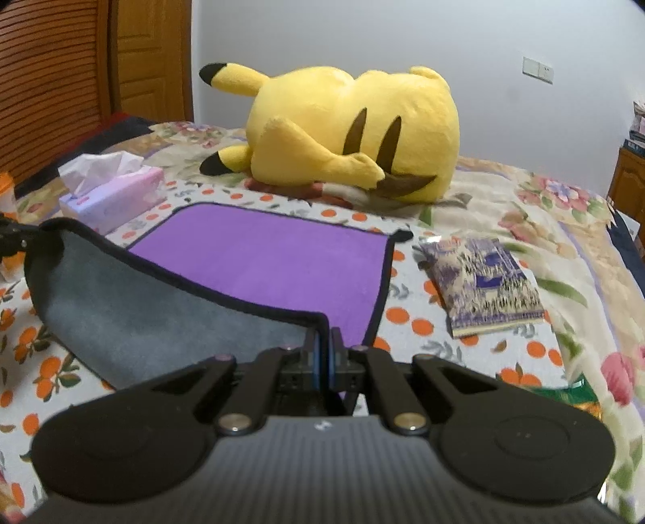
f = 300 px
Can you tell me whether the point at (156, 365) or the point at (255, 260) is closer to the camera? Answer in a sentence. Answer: Between the point at (156, 365) and the point at (255, 260), the one closer to the camera is the point at (156, 365).
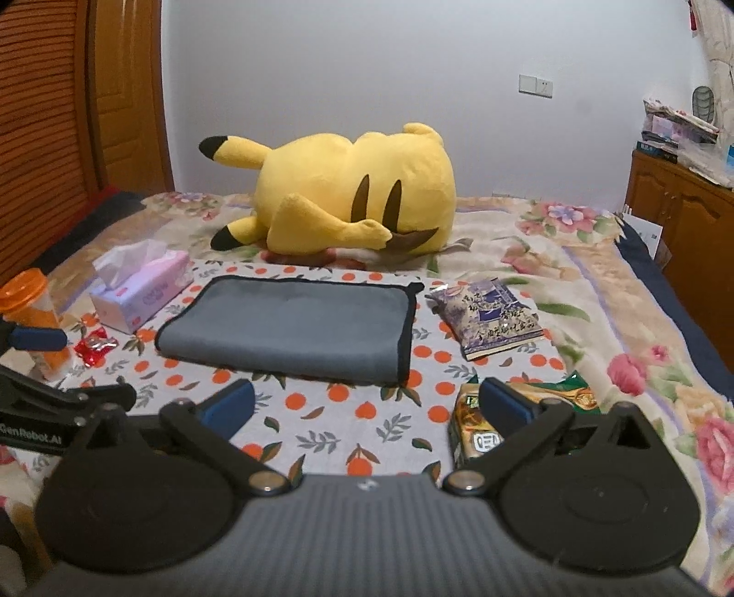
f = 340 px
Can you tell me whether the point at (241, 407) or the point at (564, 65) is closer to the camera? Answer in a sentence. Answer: Between the point at (241, 407) and the point at (564, 65), the one closer to the camera is the point at (241, 407).
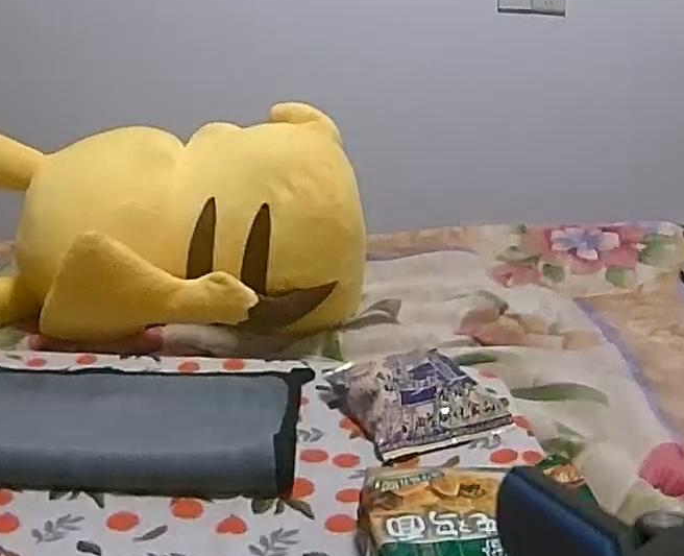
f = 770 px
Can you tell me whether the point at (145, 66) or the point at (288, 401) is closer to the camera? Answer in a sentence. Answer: Between the point at (145, 66) and the point at (288, 401), the one closer to the camera is the point at (288, 401).
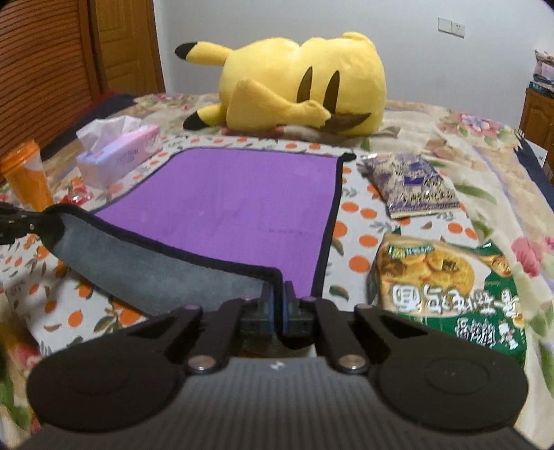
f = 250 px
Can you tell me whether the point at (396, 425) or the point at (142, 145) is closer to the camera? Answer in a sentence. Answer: Between the point at (396, 425) and the point at (142, 145), the one closer to the camera is the point at (396, 425).
